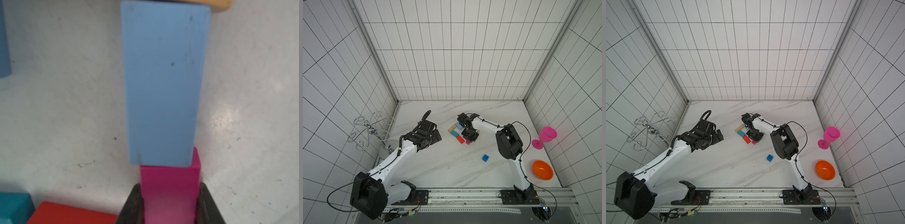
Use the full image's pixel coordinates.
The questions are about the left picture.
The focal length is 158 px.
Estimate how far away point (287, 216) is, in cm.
10.7
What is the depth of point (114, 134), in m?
0.083
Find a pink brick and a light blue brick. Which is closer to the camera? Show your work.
Pink brick: pixel (170, 196), depth ≈ 7.9 cm
Light blue brick: pixel (162, 83), depth ≈ 5.8 cm
Comparison: 5.8 < 7.9
Answer: light blue brick
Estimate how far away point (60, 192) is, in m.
0.098
